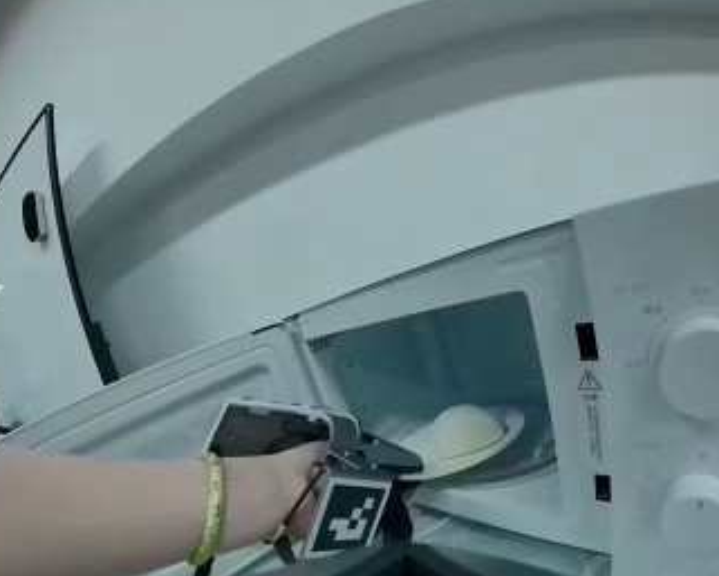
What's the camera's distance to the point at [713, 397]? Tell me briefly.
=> Seen from the camera, the point at [713, 397] lies at a depth of 8.6 centimetres.
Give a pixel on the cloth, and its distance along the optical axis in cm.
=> I'd need a view that shows the cloth, and this one doesn't.
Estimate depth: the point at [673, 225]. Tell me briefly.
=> From the lens, the point at [673, 225] is about 10.1 centimetres away.
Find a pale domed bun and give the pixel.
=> [460, 433]
